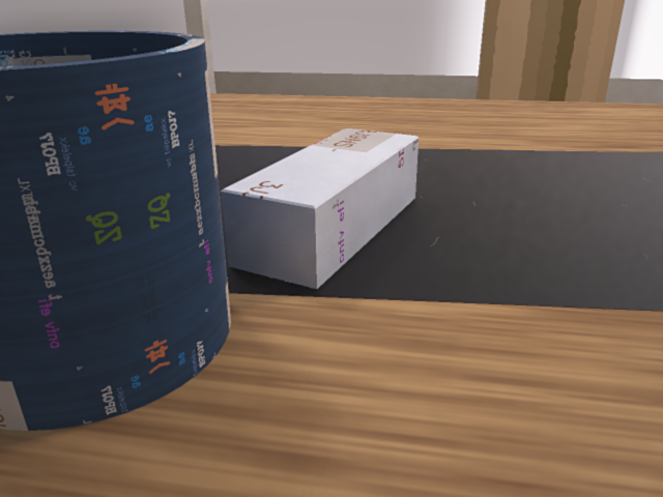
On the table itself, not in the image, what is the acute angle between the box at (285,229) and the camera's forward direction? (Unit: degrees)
28 deg
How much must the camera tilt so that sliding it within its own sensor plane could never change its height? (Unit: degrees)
64 deg
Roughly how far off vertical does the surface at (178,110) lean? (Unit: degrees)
0 deg
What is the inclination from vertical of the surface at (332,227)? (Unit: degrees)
0 deg
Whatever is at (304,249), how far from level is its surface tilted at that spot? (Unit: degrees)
90 deg
